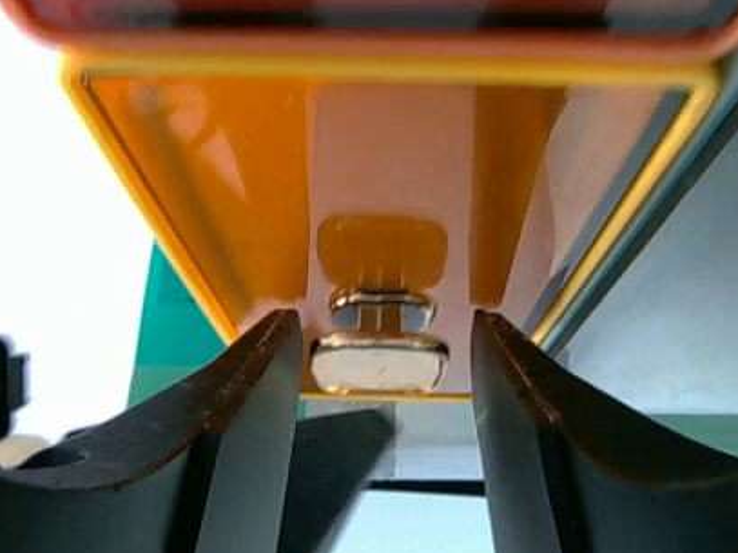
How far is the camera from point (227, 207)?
0.11 metres

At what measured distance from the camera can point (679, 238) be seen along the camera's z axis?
4.66 inches

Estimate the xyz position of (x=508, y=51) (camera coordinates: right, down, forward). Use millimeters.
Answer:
(15, -24, 75)

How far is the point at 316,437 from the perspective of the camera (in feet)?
0.90

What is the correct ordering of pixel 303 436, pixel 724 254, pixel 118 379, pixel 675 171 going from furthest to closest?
1. pixel 118 379
2. pixel 303 436
3. pixel 724 254
4. pixel 675 171

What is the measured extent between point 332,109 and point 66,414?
0.82m

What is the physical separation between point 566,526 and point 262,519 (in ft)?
0.19

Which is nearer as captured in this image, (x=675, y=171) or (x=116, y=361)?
(x=675, y=171)

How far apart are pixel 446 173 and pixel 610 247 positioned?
0.04 metres

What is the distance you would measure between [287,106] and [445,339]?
0.275ft

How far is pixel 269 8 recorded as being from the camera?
7.2 cm

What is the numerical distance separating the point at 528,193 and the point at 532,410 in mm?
32

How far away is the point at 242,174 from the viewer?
102 millimetres

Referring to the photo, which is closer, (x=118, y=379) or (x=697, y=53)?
(x=697, y=53)

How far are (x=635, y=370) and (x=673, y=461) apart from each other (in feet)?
0.42

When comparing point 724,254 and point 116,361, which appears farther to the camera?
point 116,361

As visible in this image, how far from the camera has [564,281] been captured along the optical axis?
5.29 inches

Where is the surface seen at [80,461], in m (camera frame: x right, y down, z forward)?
(-0.029, 0.019, 0.074)

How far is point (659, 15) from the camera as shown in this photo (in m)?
0.07

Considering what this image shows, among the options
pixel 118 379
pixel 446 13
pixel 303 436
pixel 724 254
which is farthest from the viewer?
pixel 118 379

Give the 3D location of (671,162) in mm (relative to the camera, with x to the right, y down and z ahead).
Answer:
(42, -16, 97)

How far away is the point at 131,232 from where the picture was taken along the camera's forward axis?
681 mm

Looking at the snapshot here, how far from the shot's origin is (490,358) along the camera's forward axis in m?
0.13
